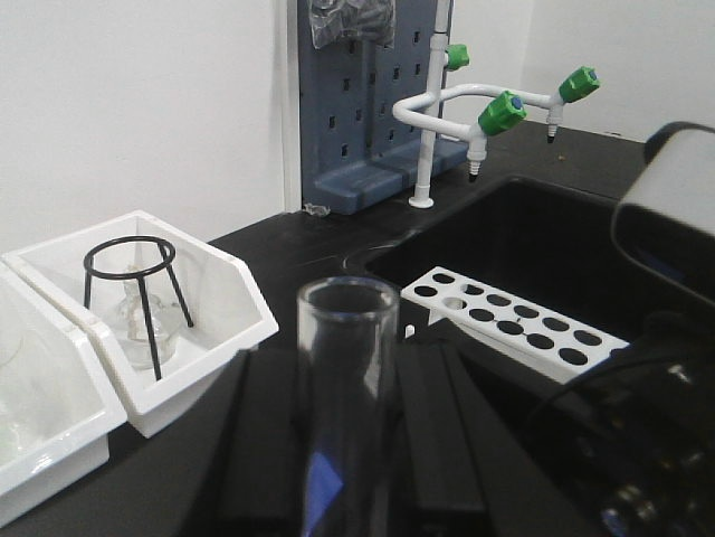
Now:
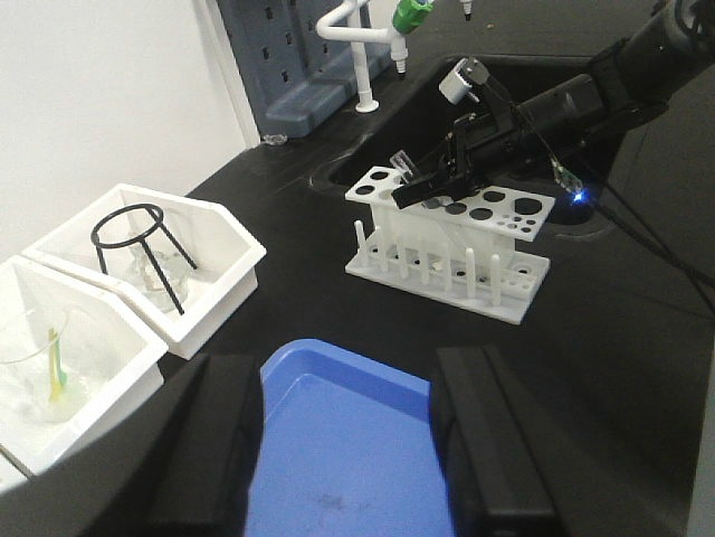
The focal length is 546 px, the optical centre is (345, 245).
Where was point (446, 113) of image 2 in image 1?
[498, 231]
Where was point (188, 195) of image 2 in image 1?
[210, 242]
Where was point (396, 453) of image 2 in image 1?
out of view
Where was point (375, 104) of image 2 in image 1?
[430, 202]
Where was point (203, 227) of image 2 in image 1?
[215, 282]
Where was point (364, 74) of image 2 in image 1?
[427, 169]
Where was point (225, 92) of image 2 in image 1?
[279, 148]
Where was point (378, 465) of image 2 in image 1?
out of view
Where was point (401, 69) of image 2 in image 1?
[474, 171]
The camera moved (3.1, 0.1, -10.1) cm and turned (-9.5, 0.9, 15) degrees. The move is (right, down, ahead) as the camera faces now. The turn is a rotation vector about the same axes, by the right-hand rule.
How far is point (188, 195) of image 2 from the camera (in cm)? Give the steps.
Same point in image 1: (210, 242)
Lens distortion: small
Corrected for the turn = (210, 242) rotated by (9.5, -0.9, -15) degrees = (192, 188)
Parallax in y = 188 - 195 = -7 px, too small to triangulate
Estimated depth ≈ 90.0 cm
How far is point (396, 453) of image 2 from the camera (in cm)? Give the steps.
Same point in image 1: out of view, so can't triangulate
Estimated depth ≈ 47.8 cm
